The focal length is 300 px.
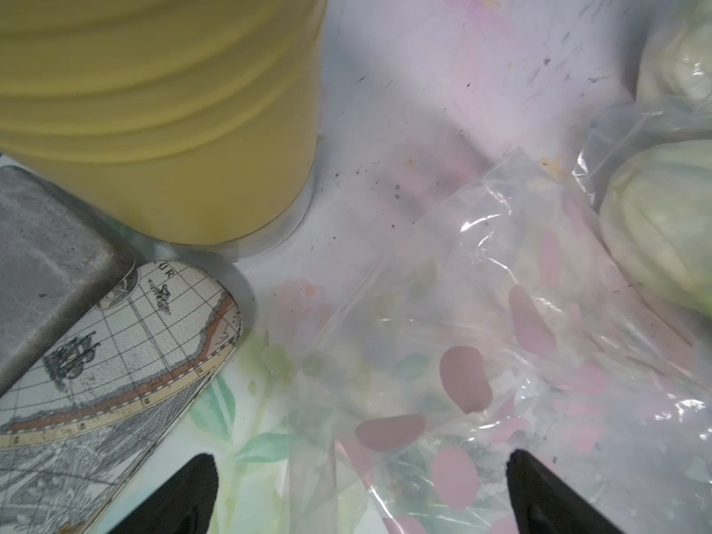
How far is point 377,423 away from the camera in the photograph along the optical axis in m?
0.175

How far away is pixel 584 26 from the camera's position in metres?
0.255

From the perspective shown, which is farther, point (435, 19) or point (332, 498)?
point (435, 19)

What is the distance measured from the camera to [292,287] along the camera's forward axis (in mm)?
184

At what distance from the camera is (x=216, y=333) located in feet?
0.490

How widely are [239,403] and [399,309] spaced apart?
0.356 feet

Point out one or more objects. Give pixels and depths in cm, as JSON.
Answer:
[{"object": "grey slab", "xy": [12, 277], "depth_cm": 13.3}, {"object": "map-printed case", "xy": [95, 393], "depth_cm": 12.9}]

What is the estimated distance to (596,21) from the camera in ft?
0.845

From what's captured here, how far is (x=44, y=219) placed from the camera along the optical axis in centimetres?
14.0

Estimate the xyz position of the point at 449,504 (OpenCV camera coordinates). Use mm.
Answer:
(56, 133, 170)

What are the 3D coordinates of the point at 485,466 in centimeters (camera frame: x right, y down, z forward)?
(8.1, 11.6, 17.8)

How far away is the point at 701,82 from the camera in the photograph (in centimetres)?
19.1

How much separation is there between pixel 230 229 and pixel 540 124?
236mm

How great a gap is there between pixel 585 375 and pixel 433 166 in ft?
0.564

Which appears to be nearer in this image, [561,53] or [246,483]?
[246,483]

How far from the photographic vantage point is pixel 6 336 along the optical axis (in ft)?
0.422

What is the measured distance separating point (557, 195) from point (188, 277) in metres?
0.251
